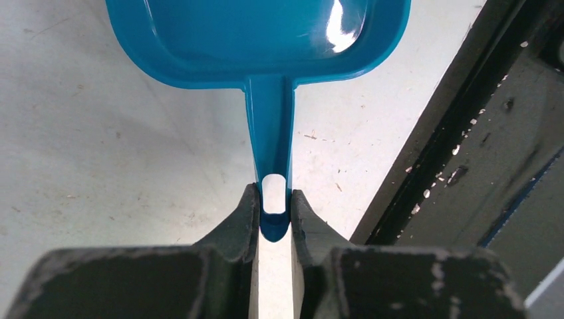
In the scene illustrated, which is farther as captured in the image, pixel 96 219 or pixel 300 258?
pixel 96 219

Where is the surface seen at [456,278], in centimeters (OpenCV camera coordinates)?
(2.0, 1.4, 3.3)

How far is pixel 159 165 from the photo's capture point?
0.597ft

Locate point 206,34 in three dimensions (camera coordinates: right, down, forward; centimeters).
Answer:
(-3.2, -5.3, 12.0)

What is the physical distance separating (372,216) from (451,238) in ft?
0.20

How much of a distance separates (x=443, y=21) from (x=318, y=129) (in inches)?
3.56

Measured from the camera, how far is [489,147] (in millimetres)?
179

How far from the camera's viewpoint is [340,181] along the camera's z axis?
18.8 centimetres

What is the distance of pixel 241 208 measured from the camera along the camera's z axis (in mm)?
112

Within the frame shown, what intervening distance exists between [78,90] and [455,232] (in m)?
0.26

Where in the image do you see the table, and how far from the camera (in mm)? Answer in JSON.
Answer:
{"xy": [80, 146], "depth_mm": 177}

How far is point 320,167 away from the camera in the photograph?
18.4 cm

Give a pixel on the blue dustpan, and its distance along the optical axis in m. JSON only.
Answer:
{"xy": [266, 40], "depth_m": 0.123}

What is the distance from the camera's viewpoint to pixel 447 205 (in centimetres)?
19.3

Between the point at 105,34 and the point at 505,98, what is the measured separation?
0.23m

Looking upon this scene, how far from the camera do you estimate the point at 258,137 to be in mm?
123

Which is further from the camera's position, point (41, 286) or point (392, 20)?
point (392, 20)

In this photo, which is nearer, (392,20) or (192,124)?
(392,20)

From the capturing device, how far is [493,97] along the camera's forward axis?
6.64 inches
